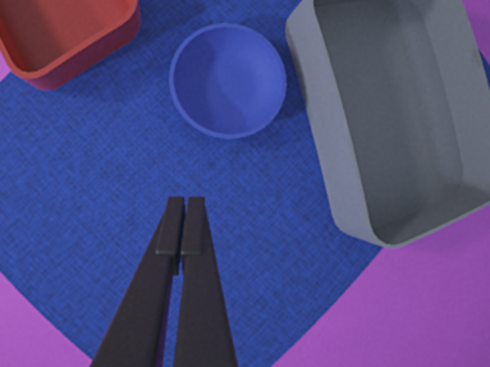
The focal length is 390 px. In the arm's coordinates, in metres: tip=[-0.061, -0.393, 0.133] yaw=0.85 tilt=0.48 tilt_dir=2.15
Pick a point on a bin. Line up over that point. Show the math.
Bin: pixel (395, 104)
Where the gripper would land: (175, 183)
Gap right in the image ≈ 0.184 m
Gap up in the image ≈ 0.062 m
Image right, in the arm's axes = (cos(yaw), sin(yaw)) = (cos(0.85), sin(0.85)) = (0.660, 0.751)
Image up, in the arm's axes = (-sin(yaw), cos(yaw)) = (-0.751, 0.660)
Move = gap right × image right + gap up × image up = 0.184 × (0.660, 0.751) + 0.062 × (-0.751, 0.660) = (0.075, 0.179) m
New position = tip + move = (-0.061, -0.393) + (0.075, 0.179) = (0.014, -0.214) m
Length of the move = √(0.075² + 0.179²) = 0.194 m
Lined up before moving (within 0.02 m)? 0.194 ≥ 0.02, so no
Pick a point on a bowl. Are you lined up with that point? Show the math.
Bowl: pixel (227, 81)
Where the gripper would land: (175, 183)
Gap right in the image ≈ 0.038 m
Gap up in the image ≈ 0.075 m
Image right, in the arm's axes = (cos(yaw), sin(yaw)) = (cos(0.85), sin(0.85)) = (0.660, 0.751)
Image up, in the arm's axes = (-sin(yaw), cos(yaw)) = (-0.751, 0.660)
Move = gap right × image right + gap up × image up = 0.038 × (0.660, 0.751) + 0.075 × (-0.751, 0.660) = (-0.031, 0.078) m
New position = tip + move = (-0.061, -0.393) + (-0.031, 0.078) = (-0.092, -0.315) m
Length of the move = √((-0.031)² + 0.078²) = 0.084 m
Lined up (within 0.02 m)? 0.084 ≥ 0.02, so no
